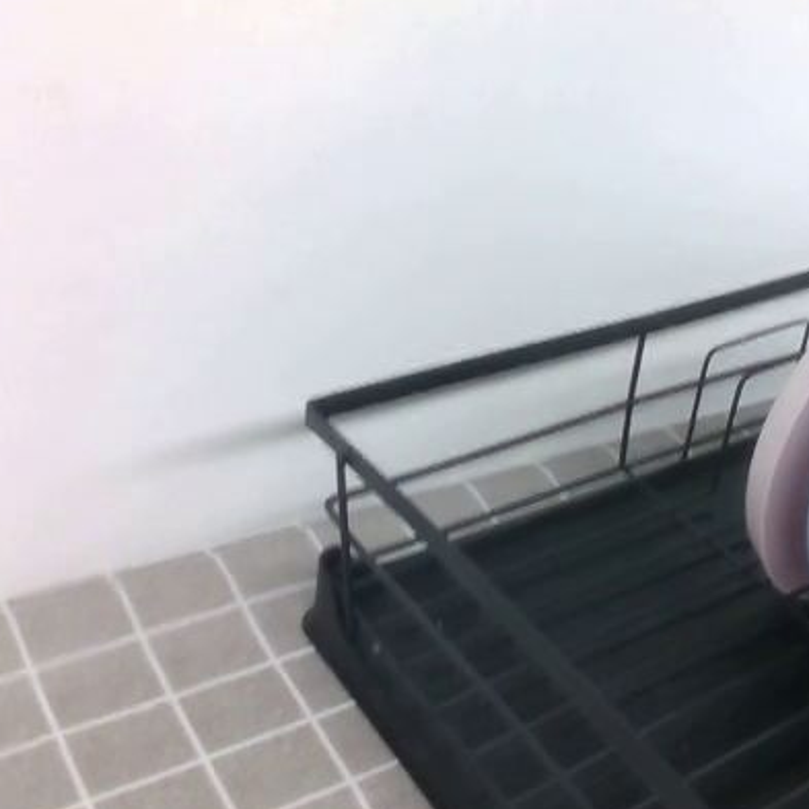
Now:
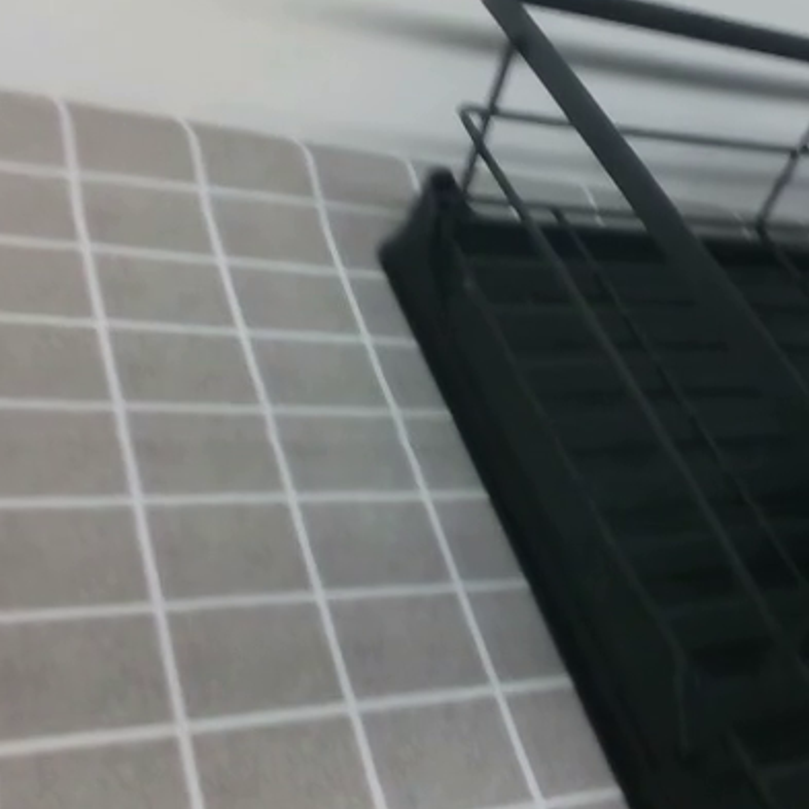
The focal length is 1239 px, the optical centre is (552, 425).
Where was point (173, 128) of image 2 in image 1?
[103, 586]
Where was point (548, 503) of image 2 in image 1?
out of view
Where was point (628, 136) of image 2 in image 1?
[485, 436]
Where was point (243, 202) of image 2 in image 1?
[178, 632]
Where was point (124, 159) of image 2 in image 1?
[69, 635]
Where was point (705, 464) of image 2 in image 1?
[623, 721]
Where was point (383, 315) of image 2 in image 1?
[320, 687]
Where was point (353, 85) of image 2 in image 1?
[239, 494]
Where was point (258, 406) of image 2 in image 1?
out of view
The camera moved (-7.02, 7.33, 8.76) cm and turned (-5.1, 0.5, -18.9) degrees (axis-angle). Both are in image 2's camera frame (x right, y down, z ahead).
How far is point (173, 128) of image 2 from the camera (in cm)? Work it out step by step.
Same point in image 1: (103, 586)
Lens distortion: small
With the camera's turn undone = (103, 586) rotated by (5.1, -0.5, 18.9) degrees = (82, 322)
Disparity in y = 322 − 128 = 194 px
Pixels from centre = 322 − 425 = -103 px
Depth = (focal length × move down − pixels from centre × move ahead) ÷ disparity = (1239 × 7.33 − (-103) × 8.76) ÷ 194 = (9081.87 − (-902.28)) ÷ 194 = 9984.15 ÷ 194 = 51.5 cm
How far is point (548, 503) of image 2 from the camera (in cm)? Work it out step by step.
Same point in image 1: out of view, so can't triangulate
Depth by eye ≈ 42.5 cm
